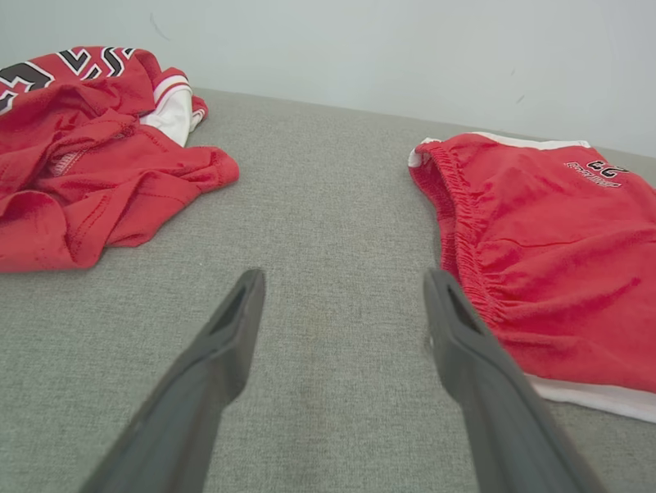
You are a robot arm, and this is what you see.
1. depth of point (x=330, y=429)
About 7.8 in.
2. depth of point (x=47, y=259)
About 8.6 in.
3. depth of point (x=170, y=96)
About 13.3 in.
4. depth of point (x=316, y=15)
About 22.0 in.
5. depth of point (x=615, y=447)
About 8.3 in.
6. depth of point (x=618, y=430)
About 8.6 in.
